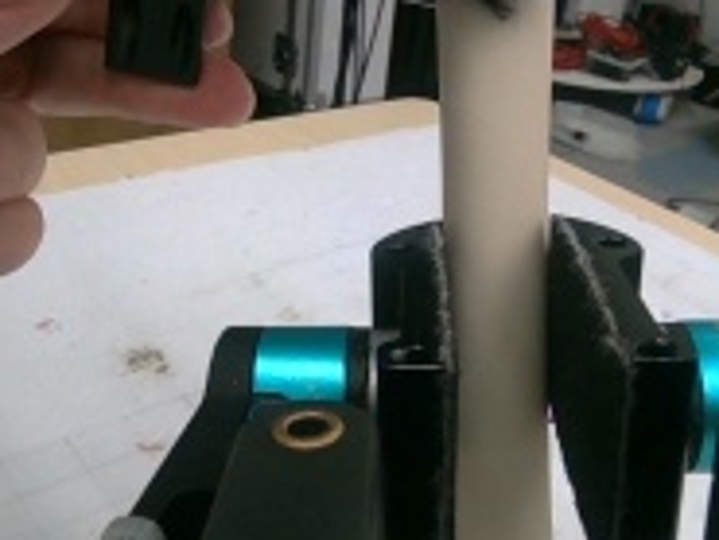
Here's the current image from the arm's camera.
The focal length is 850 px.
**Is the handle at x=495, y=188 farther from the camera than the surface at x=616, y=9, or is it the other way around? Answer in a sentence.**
Of the two, the handle at x=495, y=188 and the surface at x=616, y=9, the farther is the surface at x=616, y=9.

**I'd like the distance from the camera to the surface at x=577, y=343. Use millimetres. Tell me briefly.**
The surface at x=577, y=343 is at a depth of 82 mm.

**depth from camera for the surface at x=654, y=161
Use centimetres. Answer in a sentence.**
In camera coordinates, the surface at x=654, y=161 has a depth of 251.7 cm.

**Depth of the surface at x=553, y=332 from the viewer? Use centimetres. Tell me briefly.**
The surface at x=553, y=332 is at a depth of 9.0 cm.

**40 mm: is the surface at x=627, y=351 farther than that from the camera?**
Yes

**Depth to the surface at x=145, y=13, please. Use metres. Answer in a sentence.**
In this image, the depth of the surface at x=145, y=13 is roughly 0.150 m.

